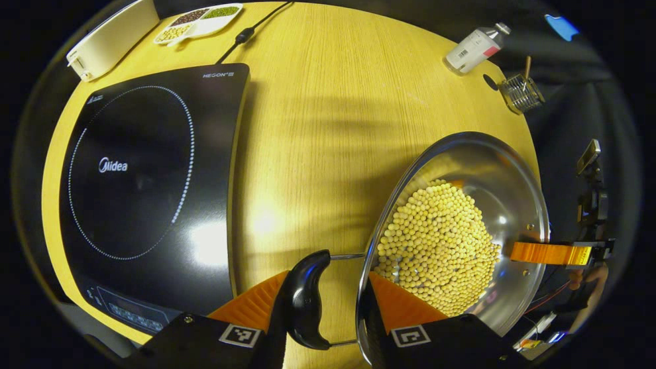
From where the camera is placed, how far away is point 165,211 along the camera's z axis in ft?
0.443

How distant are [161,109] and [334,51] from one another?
0.801ft

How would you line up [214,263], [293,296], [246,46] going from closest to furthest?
[293,296] < [214,263] < [246,46]

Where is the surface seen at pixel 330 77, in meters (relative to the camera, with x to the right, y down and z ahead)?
(0.004, -0.156, 0.240)

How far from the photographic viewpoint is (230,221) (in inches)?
6.10

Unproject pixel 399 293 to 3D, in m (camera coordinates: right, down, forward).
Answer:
(0.042, 0.072, 0.103)

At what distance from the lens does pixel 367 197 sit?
0.714 feet

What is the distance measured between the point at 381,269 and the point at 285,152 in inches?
6.26

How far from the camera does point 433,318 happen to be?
0.072 meters

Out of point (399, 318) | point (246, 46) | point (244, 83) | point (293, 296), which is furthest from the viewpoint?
point (246, 46)

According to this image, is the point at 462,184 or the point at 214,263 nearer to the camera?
the point at 214,263

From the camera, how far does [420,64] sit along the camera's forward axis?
0.281m

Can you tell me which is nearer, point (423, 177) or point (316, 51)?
point (423, 177)

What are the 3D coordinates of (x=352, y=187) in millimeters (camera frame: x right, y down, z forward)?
(26, 4, 217)

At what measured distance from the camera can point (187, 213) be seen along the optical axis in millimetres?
140

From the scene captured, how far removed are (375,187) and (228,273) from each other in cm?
17.0

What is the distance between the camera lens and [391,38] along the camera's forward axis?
28.5 centimetres

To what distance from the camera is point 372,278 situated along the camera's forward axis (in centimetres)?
12.6

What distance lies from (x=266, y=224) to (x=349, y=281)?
0.355 feet

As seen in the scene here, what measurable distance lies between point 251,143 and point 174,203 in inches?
4.10

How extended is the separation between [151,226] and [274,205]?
0.121 metres

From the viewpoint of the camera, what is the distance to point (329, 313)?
187 millimetres

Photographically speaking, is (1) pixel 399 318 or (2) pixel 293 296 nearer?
(1) pixel 399 318
